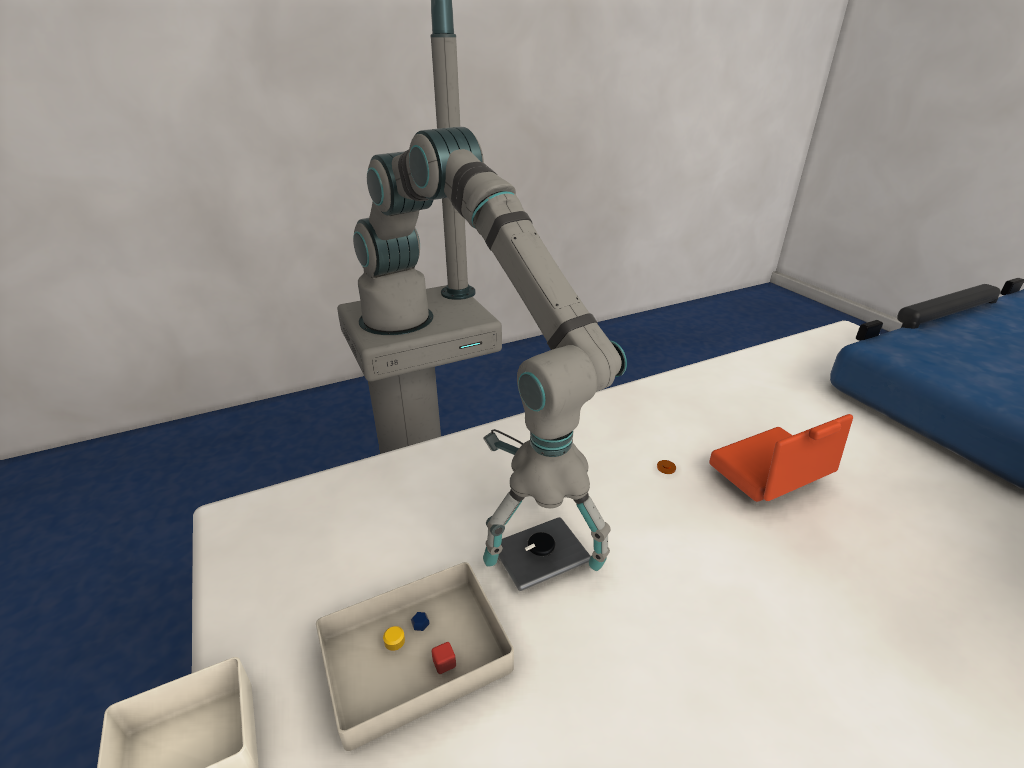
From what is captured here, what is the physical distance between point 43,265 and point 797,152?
3926 millimetres

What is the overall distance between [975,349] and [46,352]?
300.3cm

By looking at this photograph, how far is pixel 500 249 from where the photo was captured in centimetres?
78.7

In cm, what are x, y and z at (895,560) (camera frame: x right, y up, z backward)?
(60.8, -28.0, -85.8)

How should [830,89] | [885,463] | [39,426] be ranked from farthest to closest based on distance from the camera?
[830,89]
[39,426]
[885,463]

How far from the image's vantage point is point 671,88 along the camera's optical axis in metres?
2.794

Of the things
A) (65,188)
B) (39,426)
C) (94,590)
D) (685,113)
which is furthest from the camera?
(685,113)

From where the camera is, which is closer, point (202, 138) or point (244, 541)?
point (244, 541)

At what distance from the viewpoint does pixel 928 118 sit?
2.814 m

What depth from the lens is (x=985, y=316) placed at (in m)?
1.341

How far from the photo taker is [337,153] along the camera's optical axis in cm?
224.9

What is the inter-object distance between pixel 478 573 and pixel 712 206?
3099 mm

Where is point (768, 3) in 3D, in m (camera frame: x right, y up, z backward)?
(1.330, 1.973, -2.808)

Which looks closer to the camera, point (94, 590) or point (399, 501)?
point (399, 501)

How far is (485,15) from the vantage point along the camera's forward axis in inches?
88.49

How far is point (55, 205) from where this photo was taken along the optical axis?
192.7 cm

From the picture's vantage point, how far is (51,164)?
73.62 inches

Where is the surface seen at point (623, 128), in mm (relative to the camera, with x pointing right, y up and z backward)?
(573, 1312, -2782)

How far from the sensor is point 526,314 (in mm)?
3072

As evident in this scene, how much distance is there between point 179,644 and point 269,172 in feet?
5.615

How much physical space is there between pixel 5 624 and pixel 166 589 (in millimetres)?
429

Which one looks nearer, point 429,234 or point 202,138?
point 202,138

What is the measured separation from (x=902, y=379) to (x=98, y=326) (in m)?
2.682
